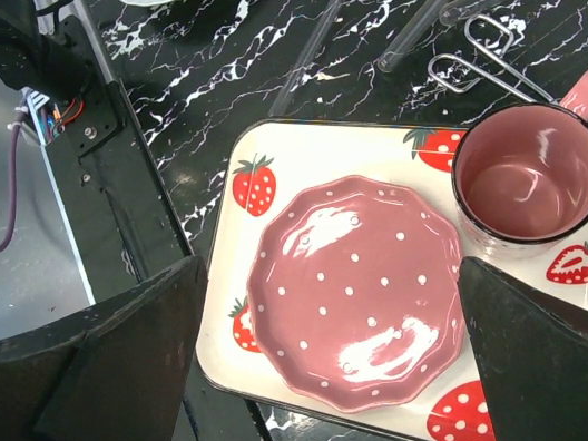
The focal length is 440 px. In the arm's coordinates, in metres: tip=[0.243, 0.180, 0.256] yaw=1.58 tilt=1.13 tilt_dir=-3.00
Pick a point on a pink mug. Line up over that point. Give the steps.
Pink mug: at (530, 166)
Where the gripper would land: (412, 295)
Offset right in the image ~ 0.103 m
Offset up in the image ~ 0.100 m
Image right, in the arm's axes = (cos(yaw), sin(yaw)) = (cos(1.58), sin(1.58)) = (-0.009, 1.000)
Image up, in the arm's axes = (-sin(yaw), cos(yaw)) = (-1.000, -0.009)
Move = offset right * image right + offset up * image up = 0.103 * (-0.009, 1.000) + 0.100 * (-1.000, -0.009) = (-0.101, 0.102) m
Target = tip + move = (0.243, 0.180) + (-0.101, 0.102) = (0.142, 0.282) m
Distance to move = sqrt((-0.101)**2 + 0.102**2) = 0.144 m
Lined up already (within 0.02 m)? 0.144 >= 0.02, so no
